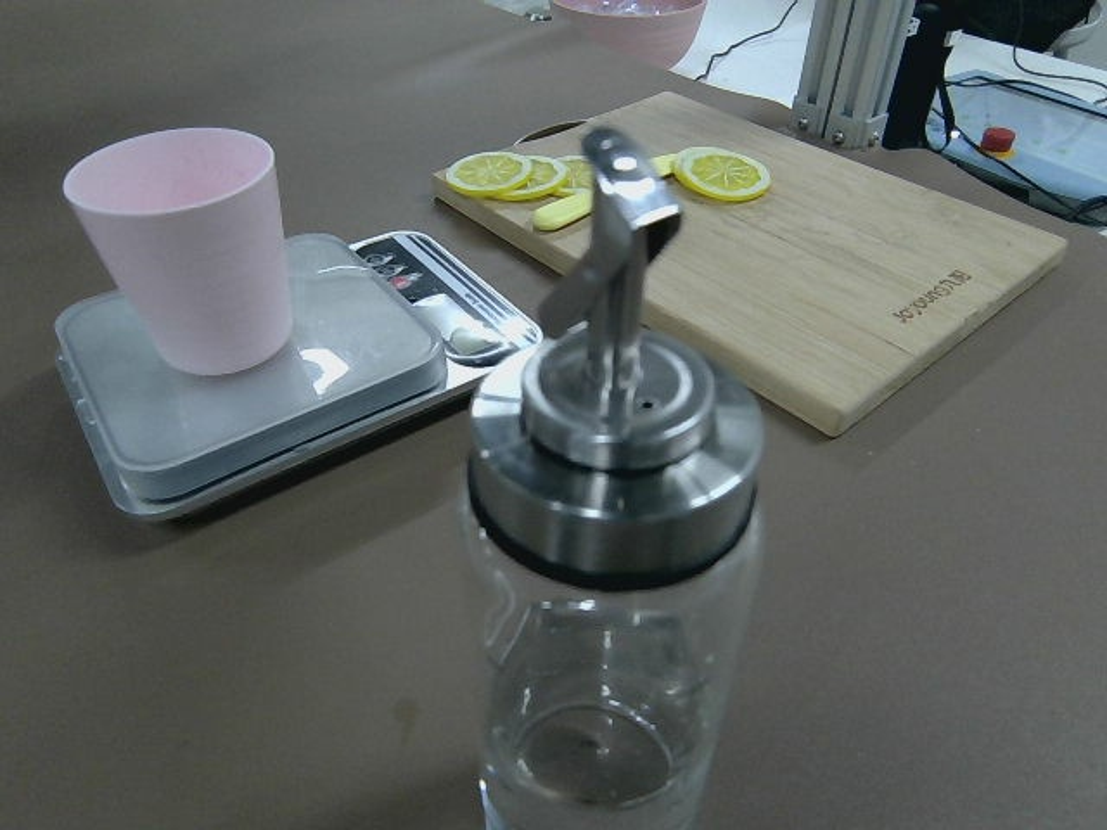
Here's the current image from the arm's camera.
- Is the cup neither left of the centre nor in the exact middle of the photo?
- no
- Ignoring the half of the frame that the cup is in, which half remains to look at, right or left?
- right
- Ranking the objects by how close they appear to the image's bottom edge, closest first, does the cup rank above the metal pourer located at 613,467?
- no
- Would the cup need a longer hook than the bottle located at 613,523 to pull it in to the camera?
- yes
